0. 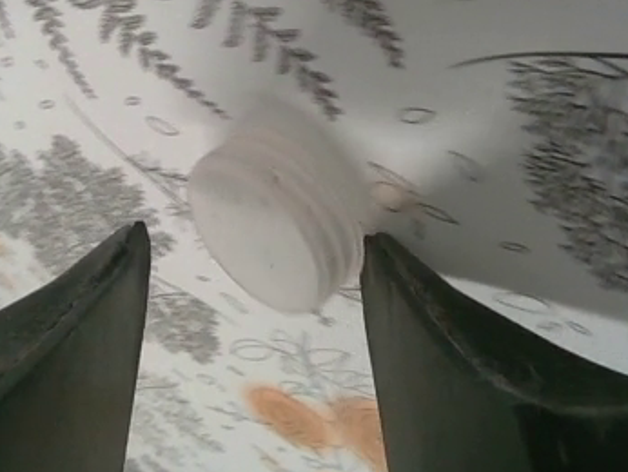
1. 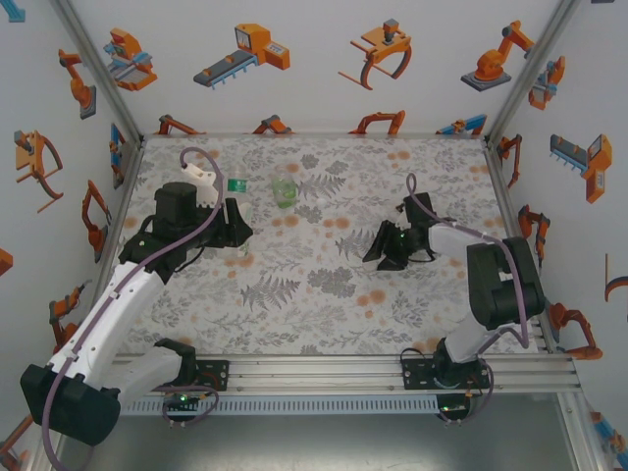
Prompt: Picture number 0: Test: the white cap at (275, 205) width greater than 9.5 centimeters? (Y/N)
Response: N

